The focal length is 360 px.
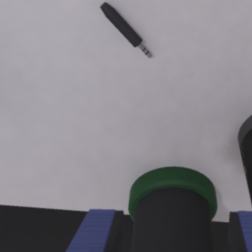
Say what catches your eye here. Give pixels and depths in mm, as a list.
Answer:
- plug [124,28]: 255 mm

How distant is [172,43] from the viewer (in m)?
0.27

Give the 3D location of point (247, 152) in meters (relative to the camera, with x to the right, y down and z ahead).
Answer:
(0.098, 0.022, 0.285)

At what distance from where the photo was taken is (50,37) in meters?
0.27

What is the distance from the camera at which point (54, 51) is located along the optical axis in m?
0.28

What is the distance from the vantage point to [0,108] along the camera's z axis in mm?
322

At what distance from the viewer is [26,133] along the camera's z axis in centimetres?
33.8

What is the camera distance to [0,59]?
0.956 ft

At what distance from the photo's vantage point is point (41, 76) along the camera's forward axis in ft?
0.98

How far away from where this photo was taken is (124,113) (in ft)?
1.03

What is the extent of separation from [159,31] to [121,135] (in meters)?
0.11

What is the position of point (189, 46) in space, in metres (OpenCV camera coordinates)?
(0.047, -0.059, 0.267)
